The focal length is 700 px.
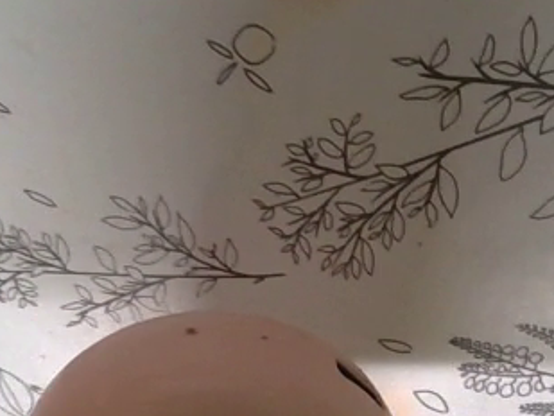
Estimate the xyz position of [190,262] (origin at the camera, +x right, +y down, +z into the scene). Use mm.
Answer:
(-14, 9, 115)

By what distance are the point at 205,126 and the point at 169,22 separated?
16mm

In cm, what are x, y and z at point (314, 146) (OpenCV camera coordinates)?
(0.5, -0.9, 10.6)

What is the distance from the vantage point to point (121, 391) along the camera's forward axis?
75mm

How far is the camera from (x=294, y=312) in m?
0.116

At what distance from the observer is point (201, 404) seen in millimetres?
74

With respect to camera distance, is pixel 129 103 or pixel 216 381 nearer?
pixel 216 381

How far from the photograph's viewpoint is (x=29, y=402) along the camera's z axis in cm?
13.0

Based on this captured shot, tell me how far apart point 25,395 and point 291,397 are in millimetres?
75

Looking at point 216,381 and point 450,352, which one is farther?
point 450,352

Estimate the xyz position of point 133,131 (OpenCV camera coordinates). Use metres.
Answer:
(-0.023, -0.012, 0.109)

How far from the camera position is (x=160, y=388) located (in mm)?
75

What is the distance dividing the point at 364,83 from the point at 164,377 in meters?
0.051

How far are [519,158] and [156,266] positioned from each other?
0.058m

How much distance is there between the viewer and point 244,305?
11.7 centimetres

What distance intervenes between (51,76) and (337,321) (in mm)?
60

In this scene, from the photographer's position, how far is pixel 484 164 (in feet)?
0.341

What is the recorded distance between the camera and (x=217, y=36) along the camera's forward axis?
10.3 centimetres

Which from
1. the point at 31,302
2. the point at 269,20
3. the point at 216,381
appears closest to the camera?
the point at 216,381

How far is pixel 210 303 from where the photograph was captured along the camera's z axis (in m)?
0.118

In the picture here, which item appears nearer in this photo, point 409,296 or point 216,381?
point 216,381

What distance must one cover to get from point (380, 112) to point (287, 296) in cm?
3.3

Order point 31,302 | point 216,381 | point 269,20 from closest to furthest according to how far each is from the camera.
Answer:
point 216,381 < point 269,20 < point 31,302
